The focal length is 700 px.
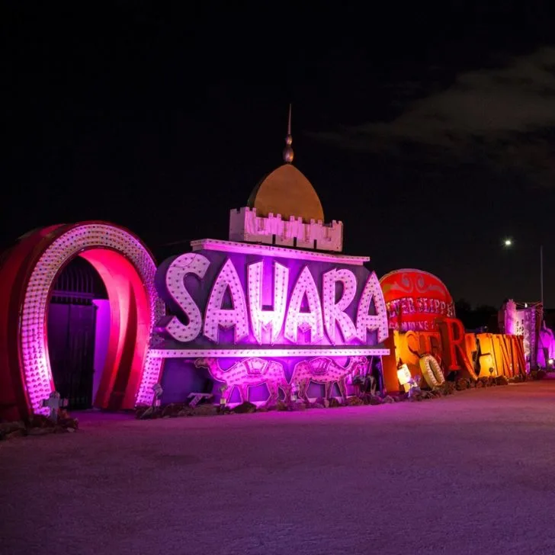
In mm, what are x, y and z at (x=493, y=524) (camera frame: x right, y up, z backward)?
(2026, -2312, -6547)

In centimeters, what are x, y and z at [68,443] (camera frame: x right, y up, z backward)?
(-328, -261, -1099)

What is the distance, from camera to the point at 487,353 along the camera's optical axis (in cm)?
2797

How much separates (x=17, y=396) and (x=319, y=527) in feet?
27.5

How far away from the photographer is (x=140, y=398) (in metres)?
15.8

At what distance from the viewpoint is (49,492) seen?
749 cm

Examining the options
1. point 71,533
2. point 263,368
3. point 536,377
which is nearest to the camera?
point 71,533

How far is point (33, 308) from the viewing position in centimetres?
1338

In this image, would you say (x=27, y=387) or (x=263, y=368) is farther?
(x=263, y=368)

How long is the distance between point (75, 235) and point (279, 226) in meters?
6.29

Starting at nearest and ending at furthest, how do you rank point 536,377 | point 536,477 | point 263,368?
point 536,477
point 263,368
point 536,377

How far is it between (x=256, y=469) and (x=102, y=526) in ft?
10.1

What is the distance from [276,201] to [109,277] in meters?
5.20

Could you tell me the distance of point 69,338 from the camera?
16609mm

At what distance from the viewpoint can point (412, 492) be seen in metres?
7.77

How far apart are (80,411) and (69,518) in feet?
33.3

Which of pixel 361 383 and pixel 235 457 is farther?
pixel 361 383

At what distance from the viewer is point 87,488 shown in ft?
25.4

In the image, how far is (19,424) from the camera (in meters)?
12.0

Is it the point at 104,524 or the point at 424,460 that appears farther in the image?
the point at 424,460

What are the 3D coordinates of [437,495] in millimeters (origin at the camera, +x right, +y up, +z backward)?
(1758, -2392, -7648)

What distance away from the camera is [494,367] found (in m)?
28.2

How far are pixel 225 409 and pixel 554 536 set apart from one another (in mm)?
10331
